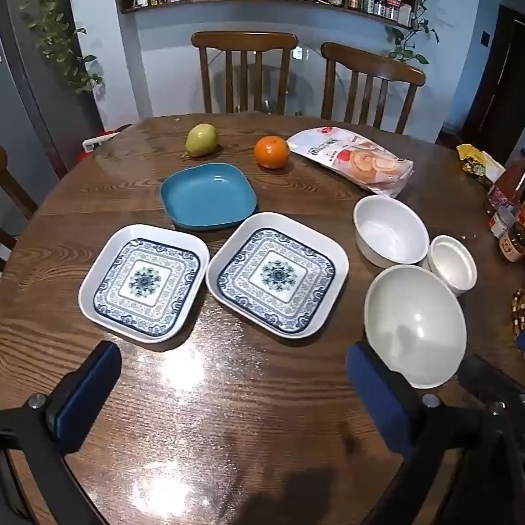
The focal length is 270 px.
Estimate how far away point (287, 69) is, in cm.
88.5
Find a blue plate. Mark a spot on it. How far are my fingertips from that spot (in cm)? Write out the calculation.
Where the fingertips would meet: at (237, 338), depth: about 13.1 cm
Blue plate: at (208, 196), depth: about 39.3 cm
Forward = object depth - fingertip depth = 39.3 - 13.1 = 26.2 cm
Right of the fingertips: about -4.4 cm
Down from the fingertips: about -14.2 cm
Total distance = sqrt(forward^2 + right^2 + down^2) = sqrt(26.2^2 + (-4.4)^2 + (-14.2)^2) = 30.1 cm
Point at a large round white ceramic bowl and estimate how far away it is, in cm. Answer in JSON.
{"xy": [412, 315], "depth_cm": 28.4}
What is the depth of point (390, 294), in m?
0.278
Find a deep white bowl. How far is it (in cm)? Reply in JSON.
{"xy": [390, 234], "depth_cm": 35.2}
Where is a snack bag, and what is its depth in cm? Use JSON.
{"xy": [346, 152], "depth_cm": 40.2}
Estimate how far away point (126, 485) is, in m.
0.193
